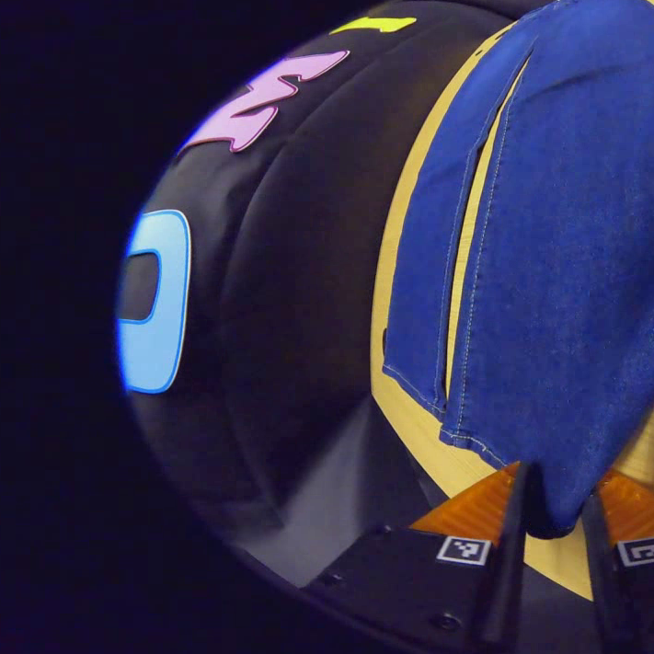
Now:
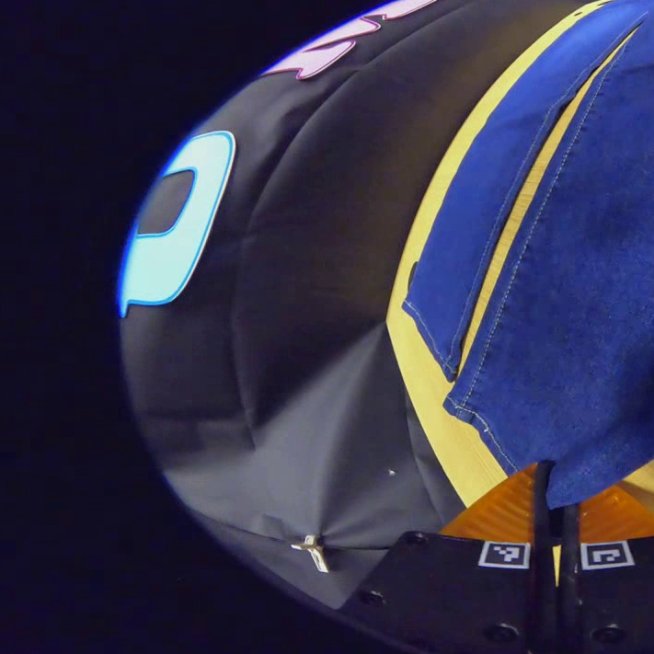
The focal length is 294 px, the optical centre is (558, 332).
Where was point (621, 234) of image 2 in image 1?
[550, 243]
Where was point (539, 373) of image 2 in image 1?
[520, 385]
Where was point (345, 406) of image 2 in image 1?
[356, 480]
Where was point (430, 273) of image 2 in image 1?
[400, 334]
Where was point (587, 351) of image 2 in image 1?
[553, 349]
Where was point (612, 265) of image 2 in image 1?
[550, 270]
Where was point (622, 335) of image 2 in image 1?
[576, 324]
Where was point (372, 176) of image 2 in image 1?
[325, 252]
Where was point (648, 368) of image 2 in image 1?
[606, 344]
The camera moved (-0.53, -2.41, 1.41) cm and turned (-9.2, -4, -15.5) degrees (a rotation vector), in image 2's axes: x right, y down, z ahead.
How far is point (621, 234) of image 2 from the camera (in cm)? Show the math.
In image 1: (550, 243)
Lens distortion: too large to triangulate
Depth ≈ 12.9 cm
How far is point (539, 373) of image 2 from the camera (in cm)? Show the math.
In image 1: (520, 385)
Lens distortion: too large to triangulate
Depth ≈ 16.4 cm
